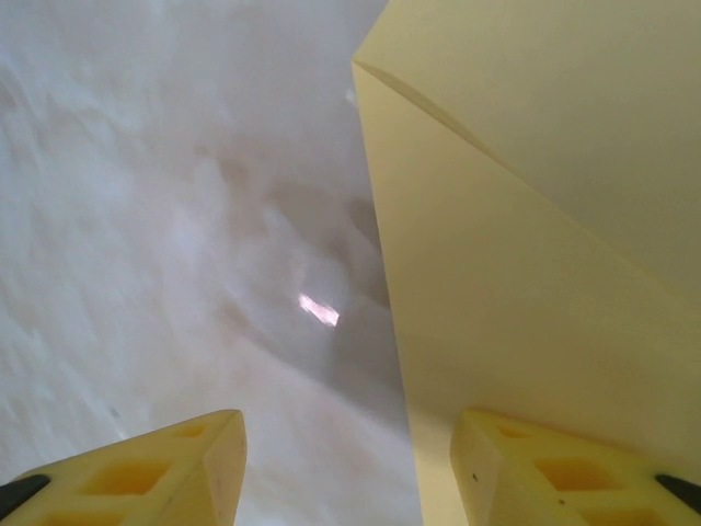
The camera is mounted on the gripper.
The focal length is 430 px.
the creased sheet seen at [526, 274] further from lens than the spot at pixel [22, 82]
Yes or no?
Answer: No
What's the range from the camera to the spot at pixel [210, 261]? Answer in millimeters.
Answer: I'd estimate 112 mm.
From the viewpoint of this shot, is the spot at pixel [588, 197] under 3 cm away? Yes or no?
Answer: No
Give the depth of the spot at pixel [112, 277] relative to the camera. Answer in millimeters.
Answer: About 132 mm.
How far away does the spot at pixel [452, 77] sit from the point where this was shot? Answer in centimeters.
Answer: Roughly 7.7 cm.
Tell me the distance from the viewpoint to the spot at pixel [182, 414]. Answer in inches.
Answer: The spot at pixel [182, 414] sits about 5.2 in away.
